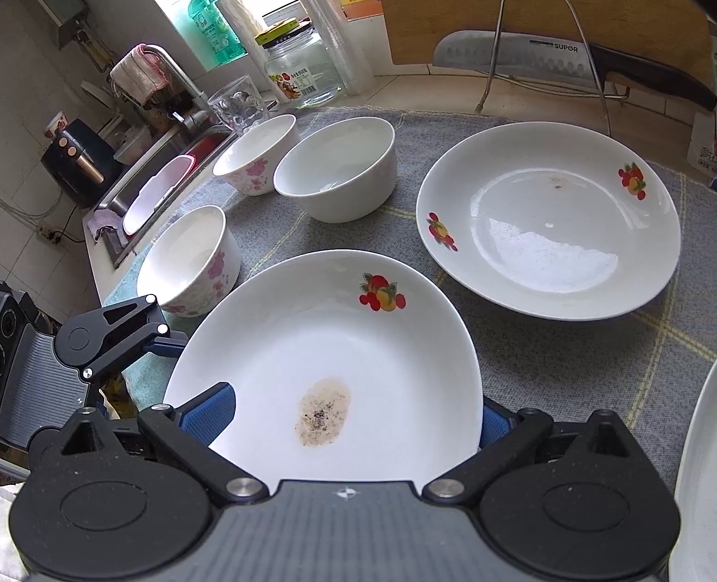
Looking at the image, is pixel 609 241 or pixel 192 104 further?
pixel 192 104

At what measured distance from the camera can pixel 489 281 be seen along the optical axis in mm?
187

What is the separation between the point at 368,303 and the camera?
0.167 meters

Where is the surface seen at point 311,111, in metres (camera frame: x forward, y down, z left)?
(0.466, -0.273, 0.069)

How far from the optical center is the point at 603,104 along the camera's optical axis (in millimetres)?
215

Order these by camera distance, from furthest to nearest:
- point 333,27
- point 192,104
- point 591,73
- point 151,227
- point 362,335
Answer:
point 192,104 → point 151,227 → point 333,27 → point 591,73 → point 362,335

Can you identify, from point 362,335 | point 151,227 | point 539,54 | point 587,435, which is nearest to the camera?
point 587,435

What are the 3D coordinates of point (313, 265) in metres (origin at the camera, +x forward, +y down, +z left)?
(0.182, -0.014, 0.024)

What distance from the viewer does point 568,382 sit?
0.153 m

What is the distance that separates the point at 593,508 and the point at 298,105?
22.90 inches

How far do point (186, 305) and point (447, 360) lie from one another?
218 mm

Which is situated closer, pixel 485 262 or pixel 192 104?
pixel 485 262

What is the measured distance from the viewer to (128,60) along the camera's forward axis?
50.4 centimetres

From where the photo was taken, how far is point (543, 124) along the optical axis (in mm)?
221

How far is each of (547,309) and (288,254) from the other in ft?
0.703

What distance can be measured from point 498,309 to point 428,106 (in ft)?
0.937

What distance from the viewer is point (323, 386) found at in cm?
16.3

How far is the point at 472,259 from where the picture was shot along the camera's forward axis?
0.684 feet

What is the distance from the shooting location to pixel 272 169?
32.8 centimetres

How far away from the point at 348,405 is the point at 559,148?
24.2cm

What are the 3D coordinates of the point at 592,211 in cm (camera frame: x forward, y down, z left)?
(19.7, -5.8, -16.5)

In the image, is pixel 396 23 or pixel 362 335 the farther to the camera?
pixel 396 23

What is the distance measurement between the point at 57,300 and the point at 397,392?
7.060 ft
